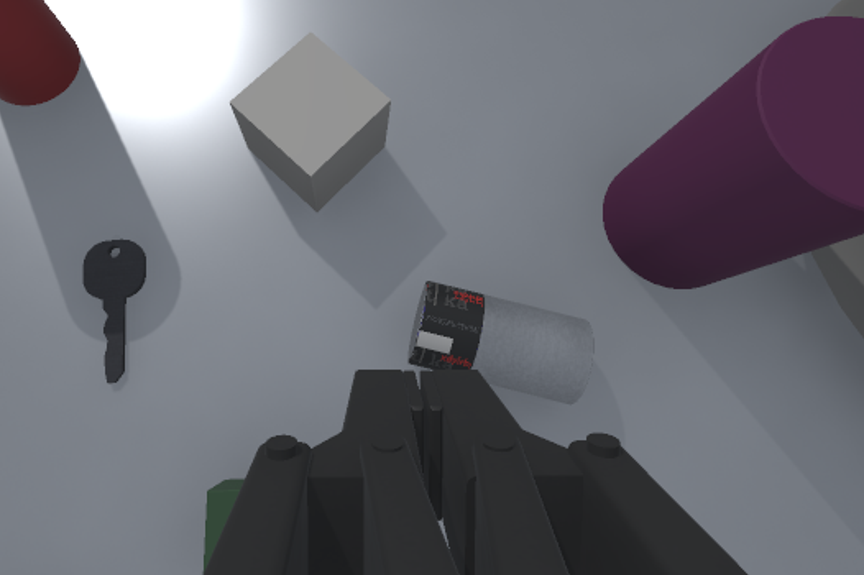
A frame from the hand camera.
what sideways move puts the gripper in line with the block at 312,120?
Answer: Left by 2.6 centimetres.
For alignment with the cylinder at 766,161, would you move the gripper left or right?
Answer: Right.
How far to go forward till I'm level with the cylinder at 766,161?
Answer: Around 1.1 centimetres.
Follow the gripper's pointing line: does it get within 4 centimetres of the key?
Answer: No.
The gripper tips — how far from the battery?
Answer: Around 5.4 centimetres.
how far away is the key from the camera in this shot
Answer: Around 19.2 centimetres.
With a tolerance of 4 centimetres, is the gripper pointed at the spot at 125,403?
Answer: No.
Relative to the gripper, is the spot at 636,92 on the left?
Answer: No.
